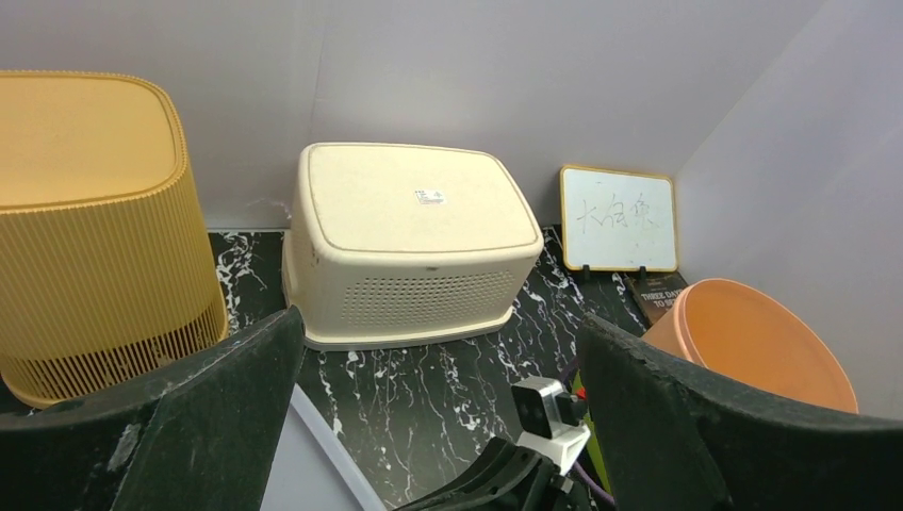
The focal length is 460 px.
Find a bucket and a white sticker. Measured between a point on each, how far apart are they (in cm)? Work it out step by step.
Bucket: at (725, 329), depth ≈ 68.4 cm
White sticker: at (427, 196), depth ≈ 66.7 cm
Offset in the image plane ≈ 48.7 cm
Depth offset = 68.4 − 66.7 = 1.7 cm
Distance = √(offset in the image plane² + depth offset²) = √(48.7² + 1.7²) = 48.7 cm
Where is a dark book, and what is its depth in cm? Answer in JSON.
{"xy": [656, 290], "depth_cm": 96.6}
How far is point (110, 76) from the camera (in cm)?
47.8
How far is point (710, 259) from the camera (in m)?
0.94
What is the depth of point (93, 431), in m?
0.06
